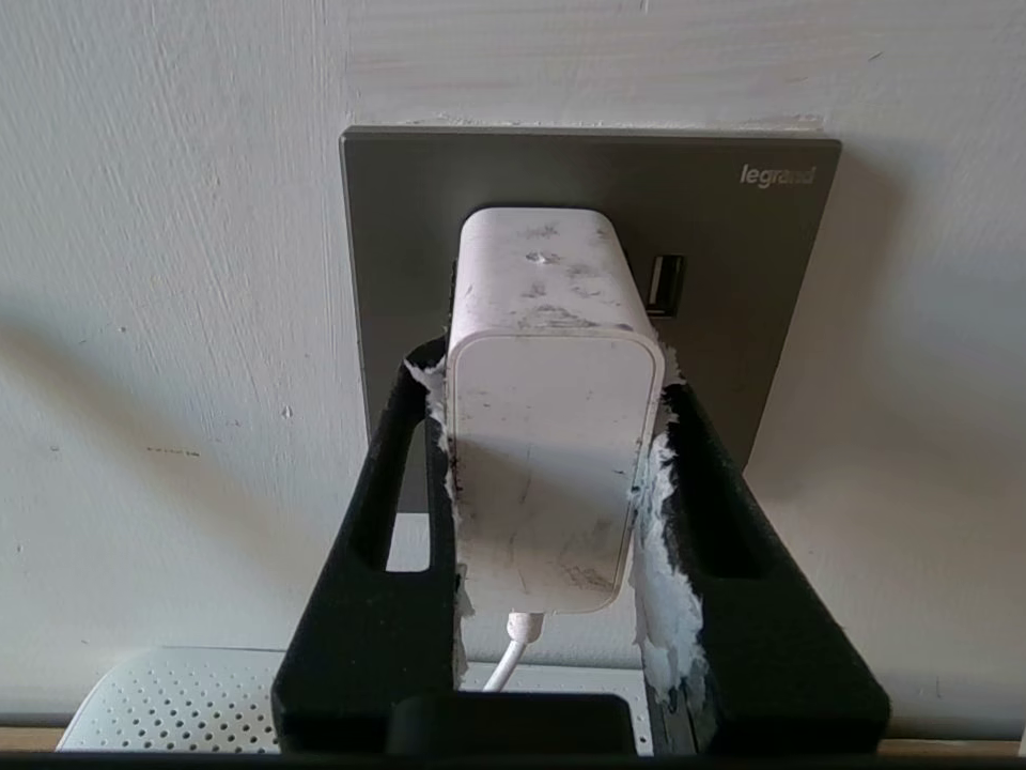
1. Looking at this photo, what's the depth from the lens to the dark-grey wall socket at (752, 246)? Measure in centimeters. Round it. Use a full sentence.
The dark-grey wall socket at (752, 246) sits 13 centimeters from the camera.
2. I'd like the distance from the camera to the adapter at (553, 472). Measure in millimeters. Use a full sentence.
In this image, the depth of the adapter at (553, 472) is roughly 106 millimeters.
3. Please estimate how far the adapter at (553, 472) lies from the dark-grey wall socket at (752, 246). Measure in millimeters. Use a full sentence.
The distance separating the adapter at (553, 472) and the dark-grey wall socket at (752, 246) is roughly 65 millimeters.
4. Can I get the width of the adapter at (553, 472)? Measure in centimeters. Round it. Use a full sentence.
A gripper closing on the adapter at (553, 472) needs an opening of about 4 centimeters.
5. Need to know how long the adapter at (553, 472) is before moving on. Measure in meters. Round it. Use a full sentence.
Along its longest axis, the adapter at (553, 472) measures 0.07 meters.
